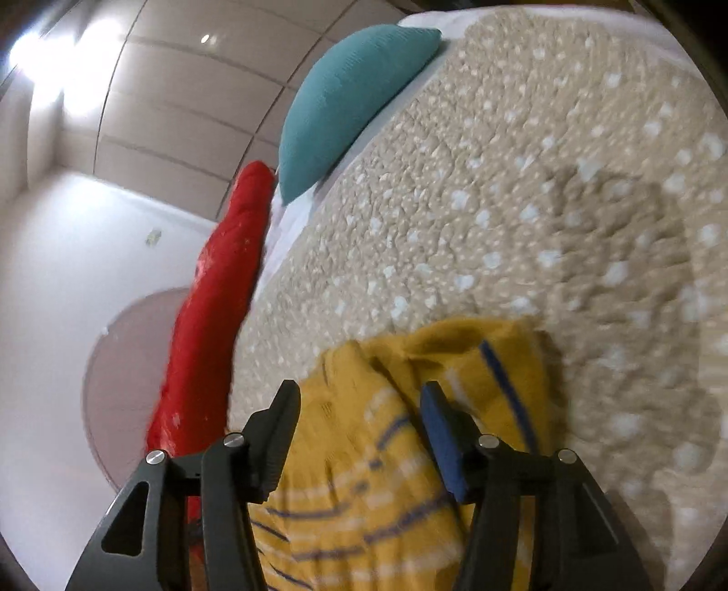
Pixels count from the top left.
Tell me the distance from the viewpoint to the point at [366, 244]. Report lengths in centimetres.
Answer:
29.1 cm
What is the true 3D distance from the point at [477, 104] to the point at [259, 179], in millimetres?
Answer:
985 mm
